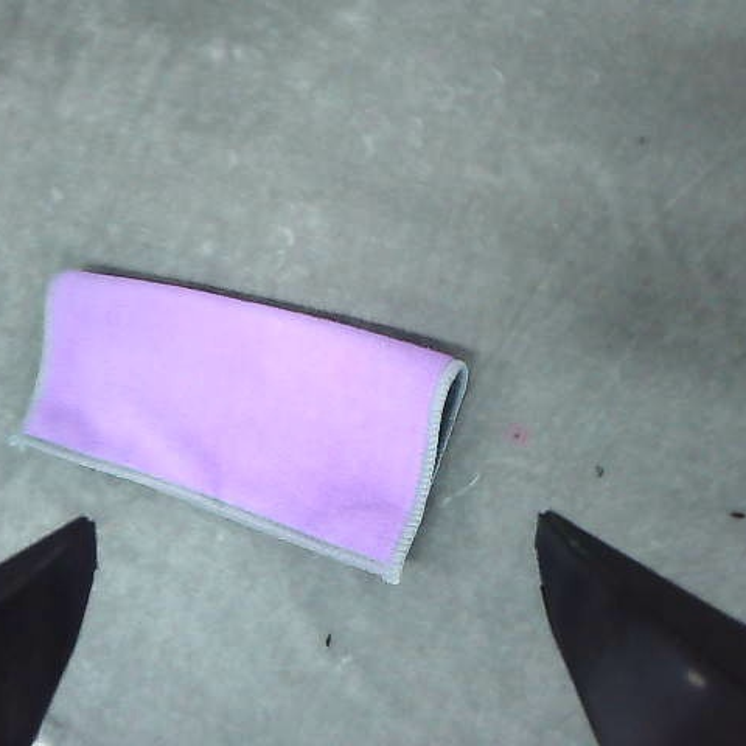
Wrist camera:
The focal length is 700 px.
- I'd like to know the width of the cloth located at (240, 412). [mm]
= 114
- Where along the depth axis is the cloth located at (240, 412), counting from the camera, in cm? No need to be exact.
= 37
